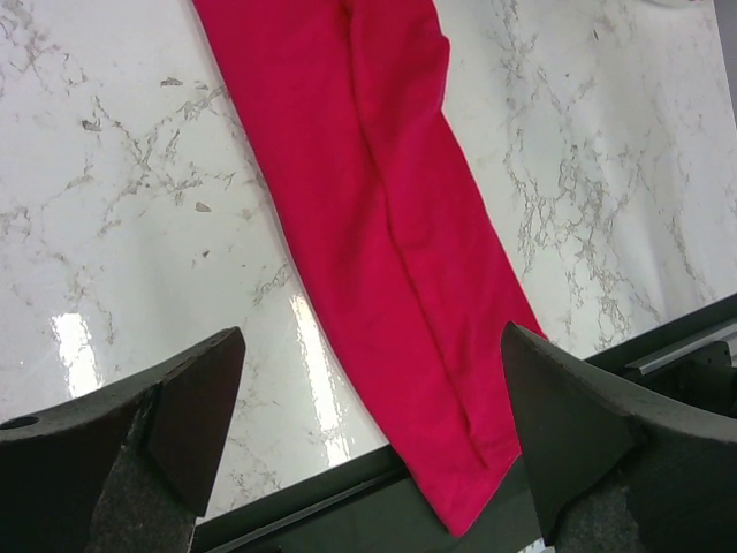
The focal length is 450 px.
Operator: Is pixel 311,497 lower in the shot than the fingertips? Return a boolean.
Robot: True
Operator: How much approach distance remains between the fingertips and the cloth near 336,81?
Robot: About 0.281 meters
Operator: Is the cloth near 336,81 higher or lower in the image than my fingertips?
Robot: Higher
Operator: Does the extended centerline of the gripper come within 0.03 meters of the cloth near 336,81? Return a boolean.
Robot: False
